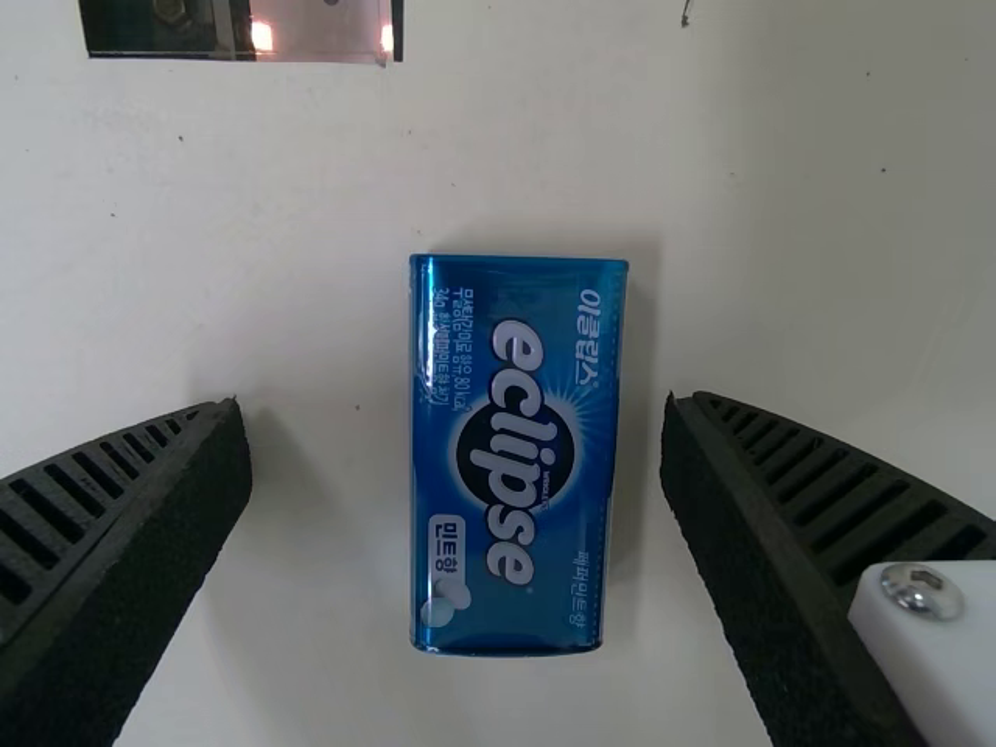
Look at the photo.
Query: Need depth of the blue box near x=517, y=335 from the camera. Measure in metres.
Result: The blue box near x=517, y=335 has a depth from the camera of 0.109m.
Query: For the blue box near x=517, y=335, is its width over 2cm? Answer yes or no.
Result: Yes.
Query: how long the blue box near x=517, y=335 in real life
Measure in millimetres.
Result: In real life, the blue box near x=517, y=335 is about 76mm long.
